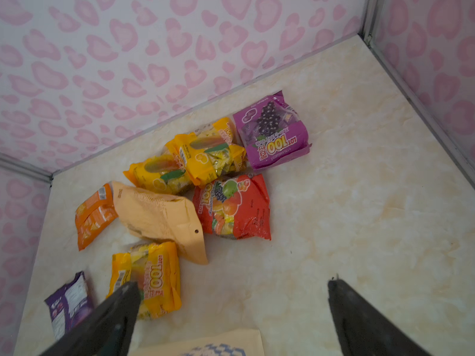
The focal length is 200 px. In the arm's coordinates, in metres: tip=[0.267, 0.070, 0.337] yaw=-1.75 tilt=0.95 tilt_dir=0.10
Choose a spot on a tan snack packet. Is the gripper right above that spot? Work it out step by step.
Tan snack packet: at (159, 218)
Spot straight below the gripper: (292, 279)
Offset right in the image: about -0.261 m
Offset up in the image: about 0.115 m
Image right, in the arm's axes = (cos(yaw), sin(yaw)) = (cos(-1.75), sin(-1.75)) = (-0.178, -0.984)
Image up, in the arm's axes = (-sin(yaw), cos(yaw)) = (0.984, -0.178)
Move = offset right * image right + offset up * image up = -0.261 * (-0.178, -0.984) + 0.115 * (0.984, -0.178) = (0.160, 0.236) m
Goal = tip + move = (0.267, 0.070) + (0.160, 0.236) = (0.427, 0.306) m
Distance to move = sqrt(0.160^2 + 0.236^2) = 0.285 m
Lined up (within 0.02 m)? 0.285 >= 0.02, so no
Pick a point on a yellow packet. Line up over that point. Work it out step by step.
Yellow packet: at (147, 265)
Spot straight below the gripper: (292, 279)
Offset right in the image: about -0.293 m
Offset up in the image: about 0.027 m
Image right, in the arm's axes = (cos(yaw), sin(yaw)) = (cos(-1.75), sin(-1.75)) = (-0.178, -0.984)
Image up, in the arm's axes = (-sin(yaw), cos(yaw)) = (0.984, -0.178)
Move = offset right * image right + offset up * image up = -0.293 * (-0.178, -0.984) + 0.027 * (0.984, -0.178) = (0.079, 0.284) m
Goal = tip + move = (0.267, 0.070) + (0.079, 0.284) = (0.346, 0.354) m
Distance to move = sqrt(0.079^2 + 0.284^2) = 0.295 m
Lined up before moving (within 0.02 m)? 0.295 >= 0.02, so no
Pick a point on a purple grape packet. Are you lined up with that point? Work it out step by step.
Purple grape packet: at (272, 130)
Spot straight below the gripper: (292, 279)
Offset right in the image: about 0.000 m
Offset up in the image: about 0.269 m
Image right, in the arm's axes = (cos(yaw), sin(yaw)) = (cos(-1.75), sin(-1.75)) = (-0.178, -0.984)
Image up, in the arm's axes = (-sin(yaw), cos(yaw)) = (0.984, -0.178)
Move = offset right * image right + offset up * image up = 0.000 * (-0.178, -0.984) + 0.269 * (0.984, -0.178) = (0.265, -0.048) m
Goal = tip + move = (0.267, 0.070) + (0.265, -0.048) = (0.532, 0.022) m
Distance to move = sqrt(0.265^2 + (-0.048)^2) = 0.269 m
Lined up (within 0.02 m)? 0.269 >= 0.02, so no
